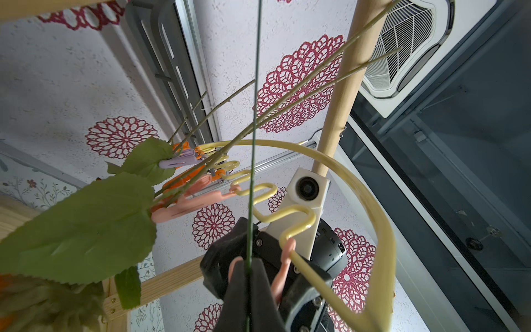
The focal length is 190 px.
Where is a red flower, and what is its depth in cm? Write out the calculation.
Location: (115, 135)
Endpoints: (94, 150), (143, 120)
Size in the image = √((143 − 94)² + (150 − 120)²) = 57 px
Actual size ≈ 15.9 cm
Distance = focal length × actual size ÷ size in the image = 190 × 15.9 ÷ 57 = 53.0 cm
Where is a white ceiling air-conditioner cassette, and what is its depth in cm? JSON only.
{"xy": [436, 21], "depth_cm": 130.6}
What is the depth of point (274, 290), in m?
0.151
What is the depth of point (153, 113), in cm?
48.4
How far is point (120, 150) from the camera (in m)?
0.543
